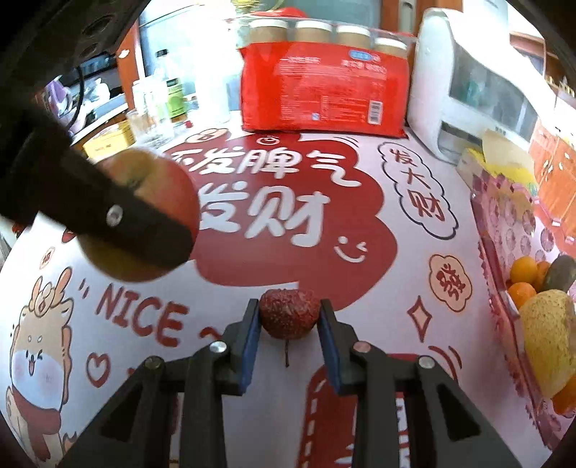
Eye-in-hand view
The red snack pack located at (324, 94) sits 27.0 cm from the camera.
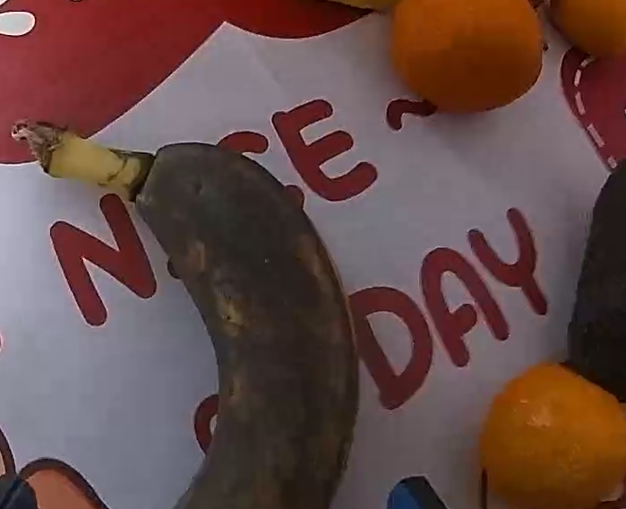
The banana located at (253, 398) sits 11.3 cm from the camera.
